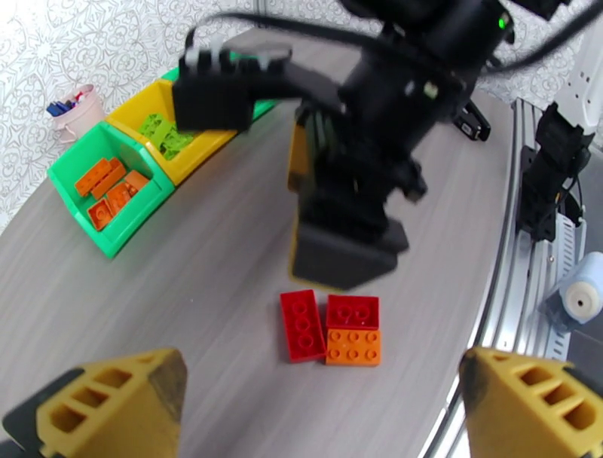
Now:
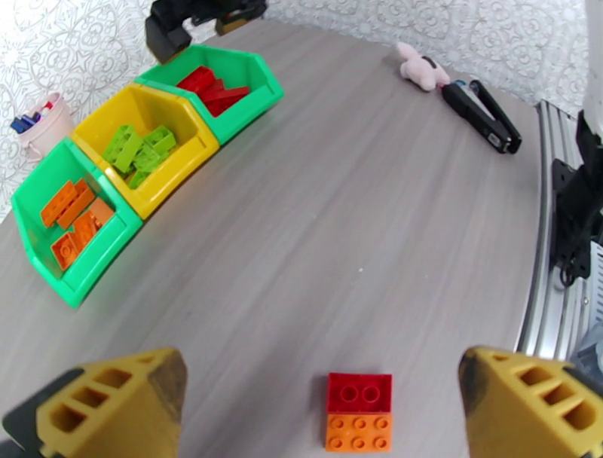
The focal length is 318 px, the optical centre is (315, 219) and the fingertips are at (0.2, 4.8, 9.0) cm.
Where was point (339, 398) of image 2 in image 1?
[336, 315]
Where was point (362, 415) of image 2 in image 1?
[355, 329]
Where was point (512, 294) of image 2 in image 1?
[478, 259]
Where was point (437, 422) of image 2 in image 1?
[420, 345]
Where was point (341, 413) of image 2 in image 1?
[338, 327]
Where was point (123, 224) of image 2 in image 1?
[159, 188]
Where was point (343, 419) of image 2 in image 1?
[340, 332]
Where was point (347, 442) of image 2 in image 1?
[344, 352]
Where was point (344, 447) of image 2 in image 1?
[341, 356]
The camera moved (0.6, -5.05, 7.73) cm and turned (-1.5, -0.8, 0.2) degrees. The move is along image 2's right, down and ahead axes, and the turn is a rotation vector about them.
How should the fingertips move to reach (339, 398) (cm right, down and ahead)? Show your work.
Same point in image 1: (336, 315)
Lens distortion: too large to triangulate
Depth: about 20.2 cm
Right of the camera: about 1.7 cm
Down from the camera: about 13.1 cm
From the fingertips = (right, down, depth) - fingertips = (1.7, 13.1, 20.2) - (0.2, 4.8, 9.0) = (1.5, 8.3, 11.2) cm
If I closed now, would that point be between the fingertips? no
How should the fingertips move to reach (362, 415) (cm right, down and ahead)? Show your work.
Same point in image 1: (355, 329)
Lens distortion: too large to triangulate
Depth: about 19.4 cm
Right of the camera: about 3.4 cm
Down from the camera: about 14.3 cm
From the fingertips = (right, down, depth) - fingertips = (3.4, 14.3, 19.4) - (0.2, 4.8, 9.0) = (3.2, 9.5, 10.4) cm
If I closed now, would that point be between the fingertips? no
